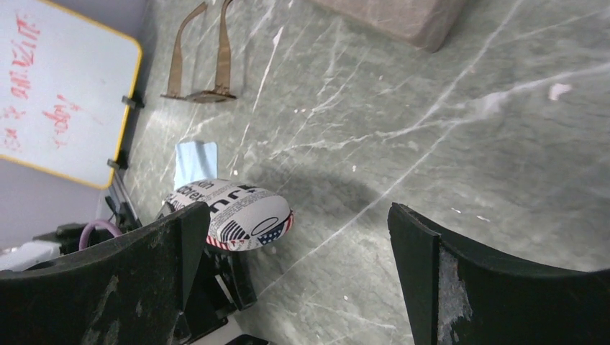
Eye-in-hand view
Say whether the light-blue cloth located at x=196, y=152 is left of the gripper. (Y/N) Y
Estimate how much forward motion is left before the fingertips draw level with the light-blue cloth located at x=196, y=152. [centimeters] Around 23.1cm forward.
